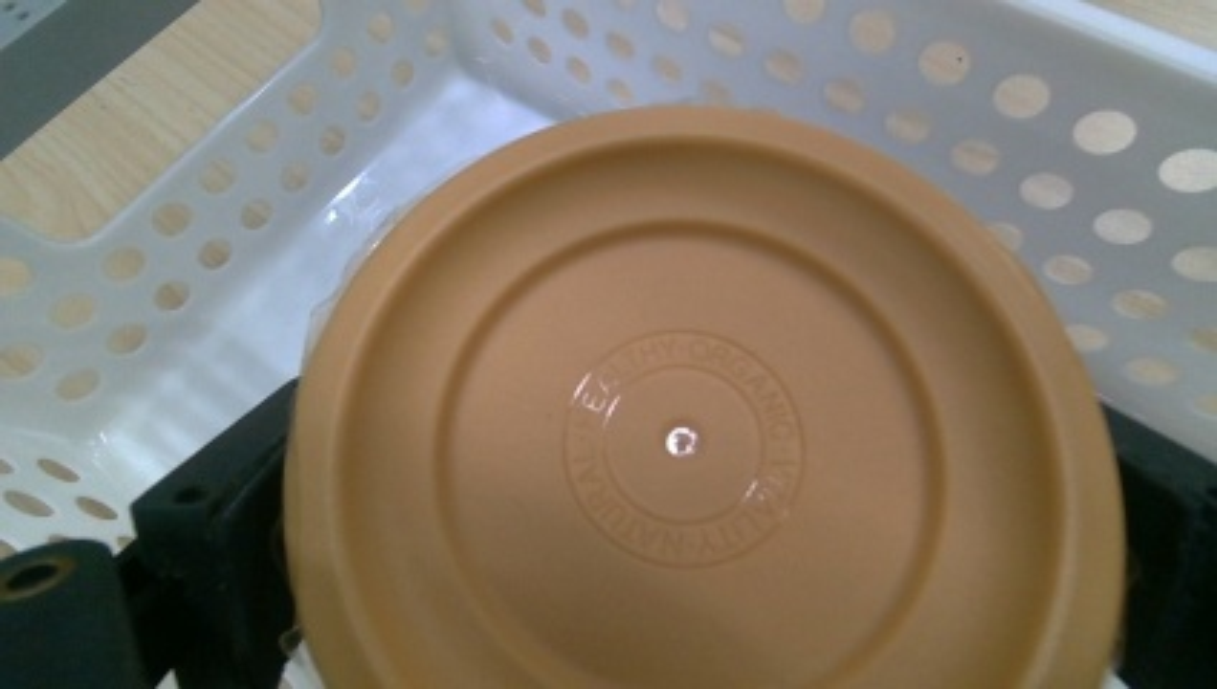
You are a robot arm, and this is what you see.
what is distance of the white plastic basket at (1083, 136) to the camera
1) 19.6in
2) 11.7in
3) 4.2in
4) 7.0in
3)
